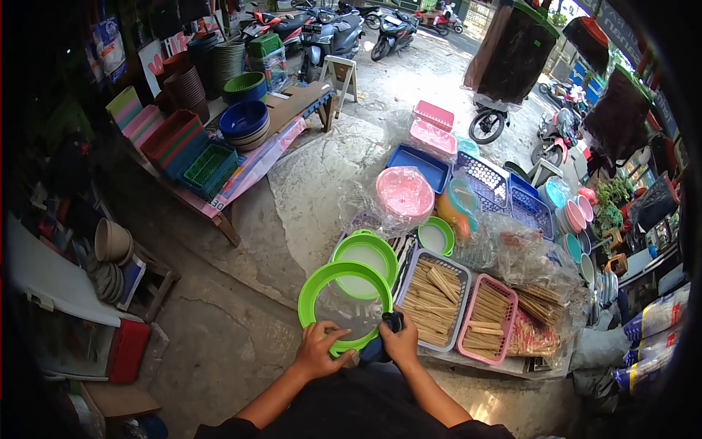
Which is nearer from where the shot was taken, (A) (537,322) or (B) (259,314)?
(A) (537,322)

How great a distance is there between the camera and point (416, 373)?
353mm

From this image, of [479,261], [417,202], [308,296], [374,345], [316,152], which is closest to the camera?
[374,345]

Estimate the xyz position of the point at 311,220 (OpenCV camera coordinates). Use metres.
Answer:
(-0.293, -0.015, 1.597)

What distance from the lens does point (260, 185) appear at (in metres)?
1.609

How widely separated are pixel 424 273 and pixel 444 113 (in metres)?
1.190

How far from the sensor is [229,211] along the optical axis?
1.203 metres

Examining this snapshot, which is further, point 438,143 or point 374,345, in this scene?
point 438,143

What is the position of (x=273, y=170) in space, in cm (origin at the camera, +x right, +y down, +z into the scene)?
(-65.4, -42.4, 174.5)

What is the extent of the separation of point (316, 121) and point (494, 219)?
1.809 metres

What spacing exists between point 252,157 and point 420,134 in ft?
3.392

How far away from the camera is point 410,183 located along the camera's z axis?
0.916m

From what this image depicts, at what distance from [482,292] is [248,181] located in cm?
145.6

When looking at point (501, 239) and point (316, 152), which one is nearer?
point (501, 239)

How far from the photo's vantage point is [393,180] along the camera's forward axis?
96.2 centimetres

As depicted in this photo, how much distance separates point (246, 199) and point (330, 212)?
0.641 meters

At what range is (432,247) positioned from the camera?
1147 mm

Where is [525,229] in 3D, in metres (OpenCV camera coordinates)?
(0.855, 0.036, 0.873)

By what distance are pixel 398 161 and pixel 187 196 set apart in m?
1.299

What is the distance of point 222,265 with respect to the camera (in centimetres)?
135.7

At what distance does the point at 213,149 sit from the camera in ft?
3.747

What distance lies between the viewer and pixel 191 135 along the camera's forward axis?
101.0 centimetres

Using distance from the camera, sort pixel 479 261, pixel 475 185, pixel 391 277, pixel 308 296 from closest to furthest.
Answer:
pixel 308 296, pixel 391 277, pixel 479 261, pixel 475 185
